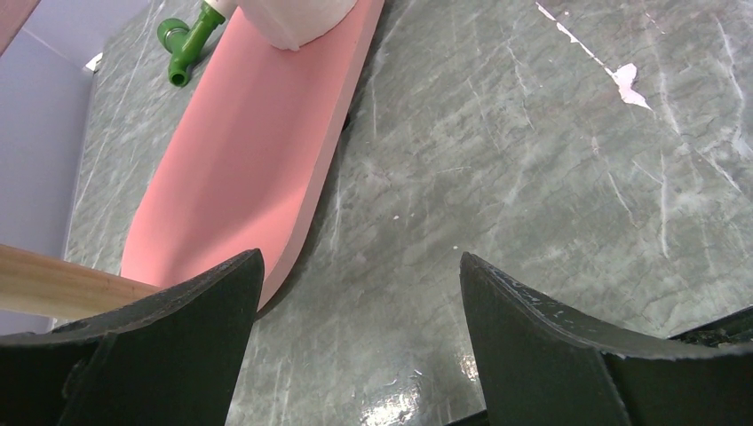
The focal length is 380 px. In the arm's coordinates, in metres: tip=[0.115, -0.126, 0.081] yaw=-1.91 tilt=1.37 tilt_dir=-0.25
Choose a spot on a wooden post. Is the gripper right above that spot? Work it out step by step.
Wooden post: at (51, 287)
Spot straight below the gripper: (421, 306)
Error right in the image ≈ -0.164 m
Error up in the image ≈ -0.001 m
Image right, in the arm's axes = (cos(yaw), sin(yaw)) = (cos(-1.91), sin(-1.91)) = (-0.333, -0.943)
Image up, in the arm's axes = (-sin(yaw), cos(yaw)) = (0.943, -0.333)
Move = error right · image right + error up · image up = -0.164 · (-0.333, -0.943) + (-0.001) · (0.943, -0.333) = (0.054, 0.155) m
New position = tip + move = (0.115, -0.126) + (0.054, 0.155) = (0.169, 0.029) m
Length of the move = √(0.054² + 0.155²) = 0.164 m
Lined up (within 0.02 m)? 0.164 ≥ 0.02, so no
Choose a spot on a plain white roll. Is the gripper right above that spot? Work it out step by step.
Plain white roll: at (291, 21)
Spot straight below the gripper: (421, 306)
Error right in the image ≈ -0.079 m
Error up in the image ≈ 0.215 m
Image right, in the arm's axes = (cos(yaw), sin(yaw)) = (cos(-1.91), sin(-1.91)) = (-0.333, -0.943)
Image up, in the arm's axes = (-sin(yaw), cos(yaw)) = (0.943, -0.333)
Move = error right · image right + error up · image up = -0.079 · (-0.333, -0.943) + 0.215 · (0.943, -0.333) = (0.229, 0.003) m
New position = tip + move = (0.115, -0.126) + (0.229, 0.003) = (0.344, -0.123) m
Length of the move = √(0.229² + 0.003²) = 0.229 m
Lined up (within 0.02 m)? 0.229 ≥ 0.02, so no
